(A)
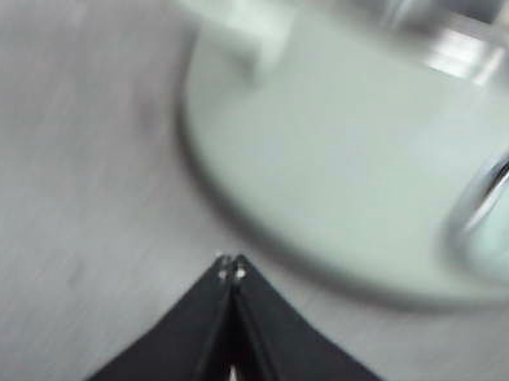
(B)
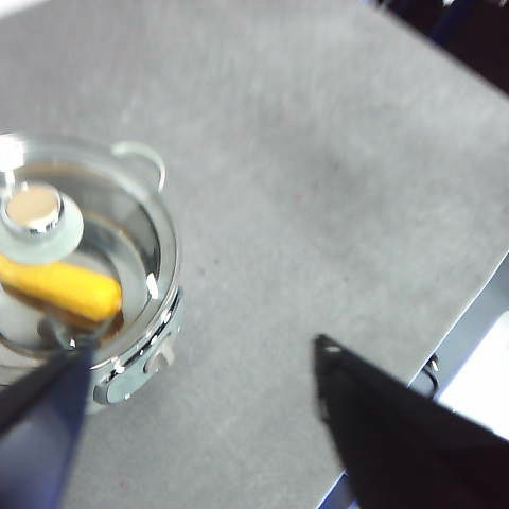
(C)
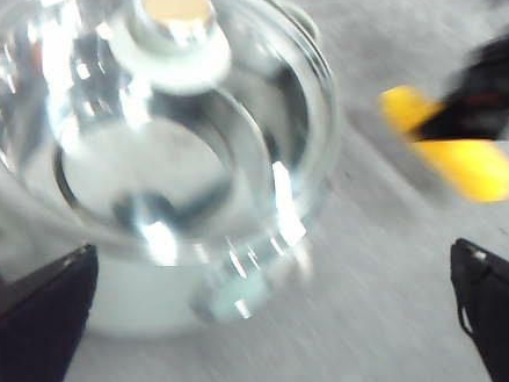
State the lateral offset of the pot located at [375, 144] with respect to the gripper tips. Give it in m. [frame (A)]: right by 0.059 meters
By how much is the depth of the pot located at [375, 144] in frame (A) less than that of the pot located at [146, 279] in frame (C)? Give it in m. 0.047 meters
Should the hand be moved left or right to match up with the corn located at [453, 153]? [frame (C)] right
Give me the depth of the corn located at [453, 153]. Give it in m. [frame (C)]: 0.439 meters
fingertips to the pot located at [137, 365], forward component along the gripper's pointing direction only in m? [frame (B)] 0.234 meters
